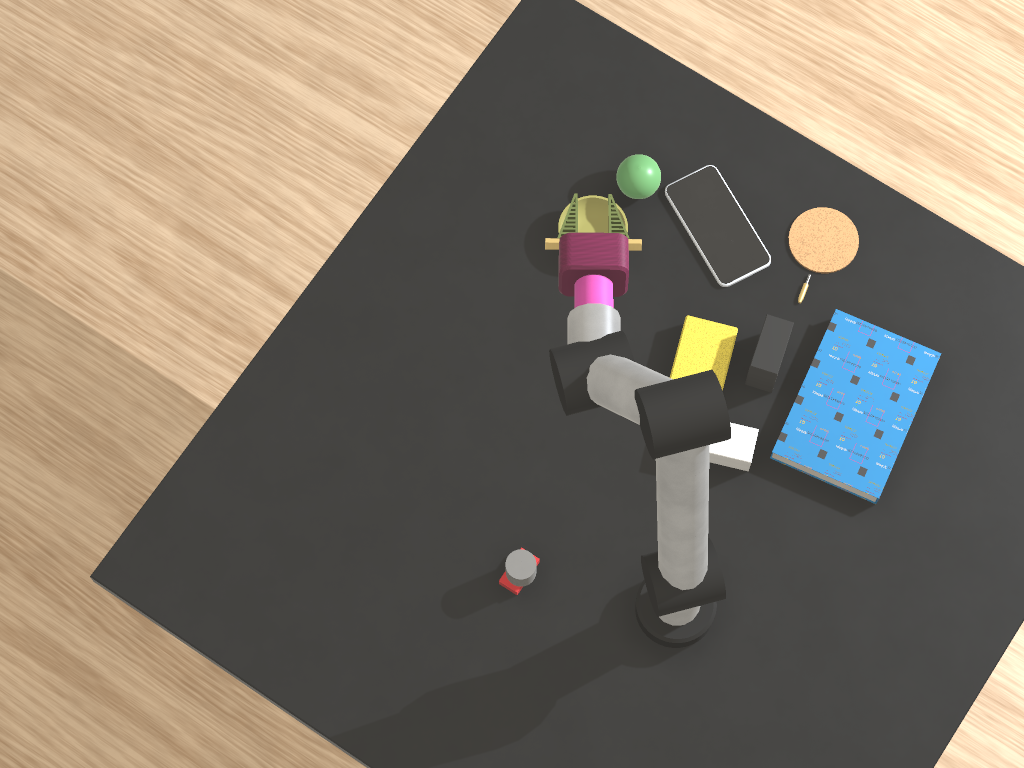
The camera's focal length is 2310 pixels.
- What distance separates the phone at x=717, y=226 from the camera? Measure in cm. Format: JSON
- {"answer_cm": 293}
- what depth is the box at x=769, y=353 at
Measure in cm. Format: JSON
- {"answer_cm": 281}
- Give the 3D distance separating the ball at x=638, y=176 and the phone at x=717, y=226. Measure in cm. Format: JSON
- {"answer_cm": 12}
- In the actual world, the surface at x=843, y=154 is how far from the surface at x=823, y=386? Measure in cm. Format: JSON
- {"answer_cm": 101}
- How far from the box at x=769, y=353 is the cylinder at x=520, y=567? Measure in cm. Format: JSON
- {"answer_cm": 40}
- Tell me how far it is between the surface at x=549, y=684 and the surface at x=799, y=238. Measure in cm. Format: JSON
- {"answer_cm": 65}
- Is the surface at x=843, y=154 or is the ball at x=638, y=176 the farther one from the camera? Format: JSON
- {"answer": "surface at x=843, y=154"}
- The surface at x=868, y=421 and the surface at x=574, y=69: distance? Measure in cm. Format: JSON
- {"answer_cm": 61}
